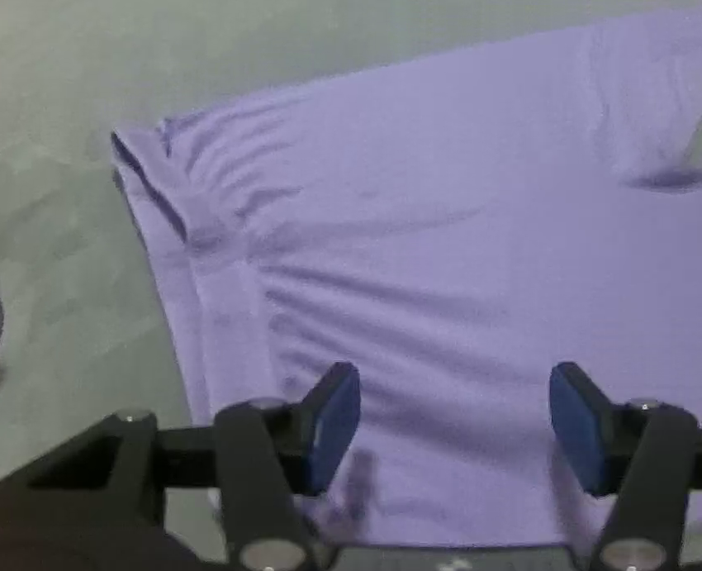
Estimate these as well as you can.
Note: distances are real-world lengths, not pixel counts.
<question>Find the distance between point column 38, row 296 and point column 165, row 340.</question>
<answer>6.7 centimetres</answer>
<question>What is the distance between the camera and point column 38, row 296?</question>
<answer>23.3 centimetres</answer>
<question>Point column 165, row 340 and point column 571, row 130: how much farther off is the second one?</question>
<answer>10.7 centimetres</answer>
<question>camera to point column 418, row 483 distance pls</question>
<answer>16.9 centimetres</answer>
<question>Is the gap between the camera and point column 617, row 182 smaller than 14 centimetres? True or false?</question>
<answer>False</answer>
